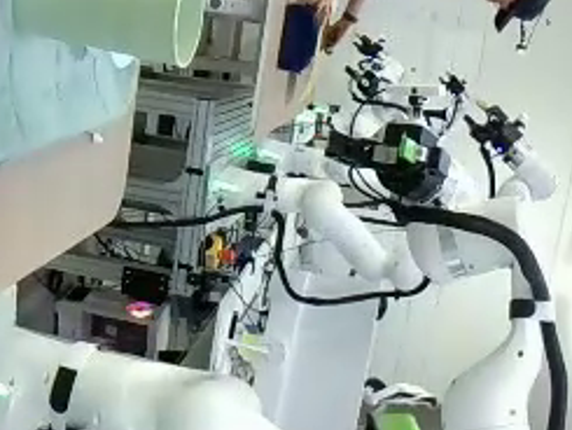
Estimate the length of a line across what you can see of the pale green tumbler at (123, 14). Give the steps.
Physical size: about 17.3 cm
Opposite edges: (16, 9), (205, 18)
Size in pixels = sqrt((205 - 16)^2 + (18 - 9)^2) = 189 px
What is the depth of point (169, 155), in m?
2.90
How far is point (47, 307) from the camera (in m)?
3.33
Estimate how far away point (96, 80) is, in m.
0.96
